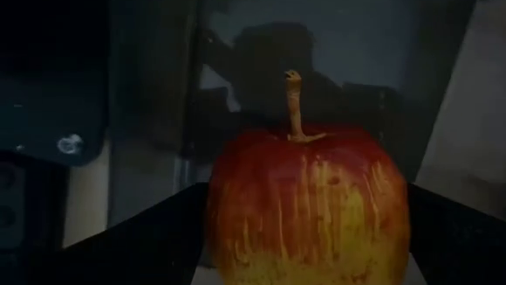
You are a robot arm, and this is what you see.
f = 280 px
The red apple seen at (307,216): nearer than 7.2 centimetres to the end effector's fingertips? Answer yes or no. yes
